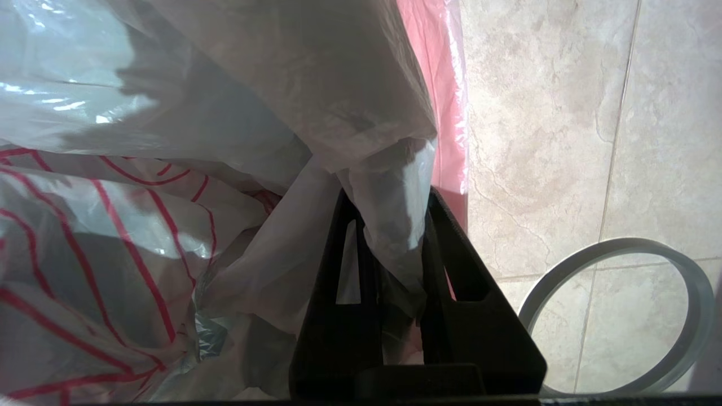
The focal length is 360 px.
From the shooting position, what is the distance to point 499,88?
373 mm

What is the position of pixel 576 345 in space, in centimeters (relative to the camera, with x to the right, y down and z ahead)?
(28.8, 18.8, 48.3)

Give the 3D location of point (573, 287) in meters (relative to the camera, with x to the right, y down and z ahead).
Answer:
(0.267, 0.104, 0.454)

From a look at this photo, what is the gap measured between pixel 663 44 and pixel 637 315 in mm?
337

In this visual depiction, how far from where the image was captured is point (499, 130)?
1.266 ft

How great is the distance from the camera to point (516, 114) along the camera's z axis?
383mm

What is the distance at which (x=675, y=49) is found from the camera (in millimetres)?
378

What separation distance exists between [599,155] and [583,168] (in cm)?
2.3

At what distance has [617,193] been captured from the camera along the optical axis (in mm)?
421

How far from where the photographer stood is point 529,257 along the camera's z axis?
17.08 inches

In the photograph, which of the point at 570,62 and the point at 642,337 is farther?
the point at 642,337

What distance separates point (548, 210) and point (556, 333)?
0.176 meters

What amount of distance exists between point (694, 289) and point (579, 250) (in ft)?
0.621

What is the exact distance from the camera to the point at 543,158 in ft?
1.311

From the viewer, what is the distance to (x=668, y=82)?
0.388m

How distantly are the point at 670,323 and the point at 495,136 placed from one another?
382 mm

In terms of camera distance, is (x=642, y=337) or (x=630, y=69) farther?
(x=642, y=337)

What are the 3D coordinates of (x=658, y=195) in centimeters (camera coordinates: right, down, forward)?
(35.3, -1.2, 42.8)

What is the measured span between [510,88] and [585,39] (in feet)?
0.292

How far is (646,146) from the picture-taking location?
40.7 centimetres
